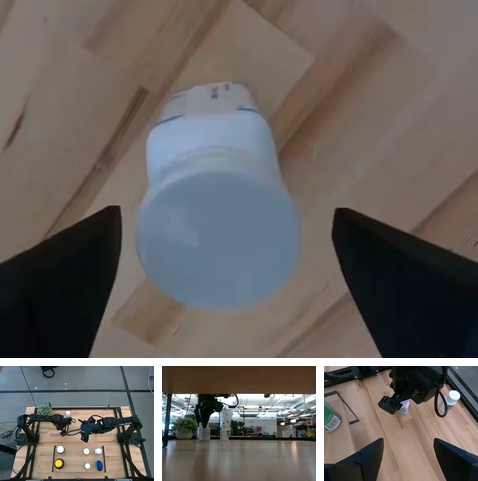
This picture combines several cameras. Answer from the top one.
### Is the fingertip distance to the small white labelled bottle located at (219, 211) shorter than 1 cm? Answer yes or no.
no

